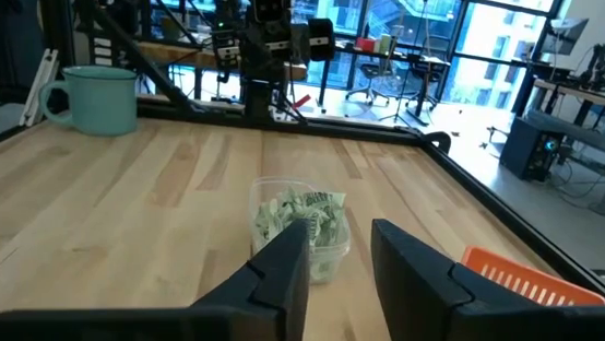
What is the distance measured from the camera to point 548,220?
7.827 feet

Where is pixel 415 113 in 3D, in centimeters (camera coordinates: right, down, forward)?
(134.4, -67.9, 419.8)

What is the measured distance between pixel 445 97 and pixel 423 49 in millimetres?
669

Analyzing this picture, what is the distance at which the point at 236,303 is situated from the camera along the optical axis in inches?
2.40

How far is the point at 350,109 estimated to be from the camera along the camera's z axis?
12.062ft

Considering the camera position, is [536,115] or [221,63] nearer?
[221,63]

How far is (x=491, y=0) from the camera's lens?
4.213m

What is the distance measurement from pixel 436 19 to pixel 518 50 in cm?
113.3

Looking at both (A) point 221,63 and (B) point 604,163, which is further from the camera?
(B) point 604,163

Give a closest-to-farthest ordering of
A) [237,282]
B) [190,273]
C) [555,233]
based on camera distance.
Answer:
[237,282] → [190,273] → [555,233]

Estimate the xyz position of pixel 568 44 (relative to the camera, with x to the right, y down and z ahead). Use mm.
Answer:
(2603, -1233, 3387)

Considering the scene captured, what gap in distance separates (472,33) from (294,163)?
180.80 inches

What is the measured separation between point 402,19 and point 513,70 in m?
1.557

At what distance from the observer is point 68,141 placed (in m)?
0.547

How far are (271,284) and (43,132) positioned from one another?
25.24 inches

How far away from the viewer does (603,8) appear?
356.1 cm

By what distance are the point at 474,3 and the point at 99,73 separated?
4.729m

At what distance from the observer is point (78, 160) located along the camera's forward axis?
0.498 m

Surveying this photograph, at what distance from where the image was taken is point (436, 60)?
4081 millimetres

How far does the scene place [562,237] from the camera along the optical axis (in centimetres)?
218.1

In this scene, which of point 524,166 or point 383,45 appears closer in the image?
point 524,166

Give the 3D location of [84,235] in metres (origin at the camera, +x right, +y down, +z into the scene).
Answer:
(-0.213, 0.064, 0.352)

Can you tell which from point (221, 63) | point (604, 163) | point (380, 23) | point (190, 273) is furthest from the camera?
point (380, 23)
